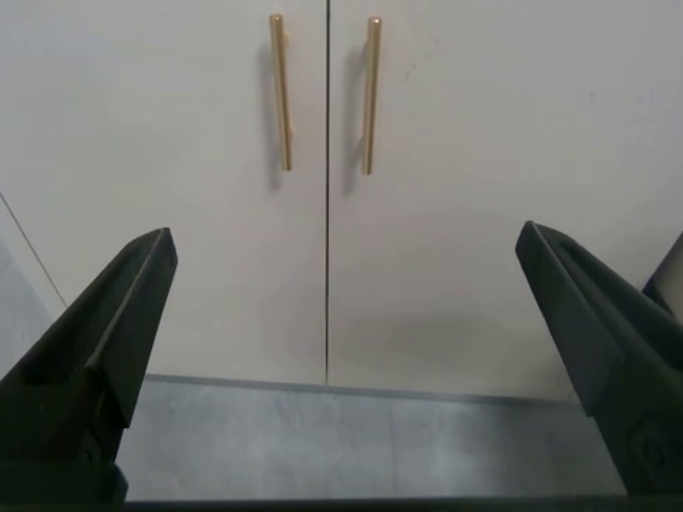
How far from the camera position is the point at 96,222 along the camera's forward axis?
1.712 ft

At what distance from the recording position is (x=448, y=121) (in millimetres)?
430

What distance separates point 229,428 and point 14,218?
47.7 centimetres

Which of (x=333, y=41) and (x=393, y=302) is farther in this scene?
(x=393, y=302)

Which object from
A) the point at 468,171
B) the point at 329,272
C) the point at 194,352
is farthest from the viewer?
the point at 194,352

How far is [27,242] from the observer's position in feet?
1.80

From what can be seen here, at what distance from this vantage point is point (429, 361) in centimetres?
68.6

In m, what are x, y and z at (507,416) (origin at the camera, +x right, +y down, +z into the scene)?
(0.292, 0.284, 0.826)

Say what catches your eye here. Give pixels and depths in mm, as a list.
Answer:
- cabinet doors [458,242]: 529 mm

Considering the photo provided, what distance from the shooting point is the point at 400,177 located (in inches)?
18.52

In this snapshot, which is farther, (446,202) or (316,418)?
(316,418)

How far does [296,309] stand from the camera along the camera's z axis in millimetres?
615

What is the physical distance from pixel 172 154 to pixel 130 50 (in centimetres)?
10.4

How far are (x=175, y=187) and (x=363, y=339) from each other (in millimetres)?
331

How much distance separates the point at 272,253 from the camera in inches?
21.57

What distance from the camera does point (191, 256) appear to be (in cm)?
55.3

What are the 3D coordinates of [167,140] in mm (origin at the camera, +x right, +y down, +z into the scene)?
(-175, -115, 447)

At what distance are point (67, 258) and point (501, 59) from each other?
1.771 feet
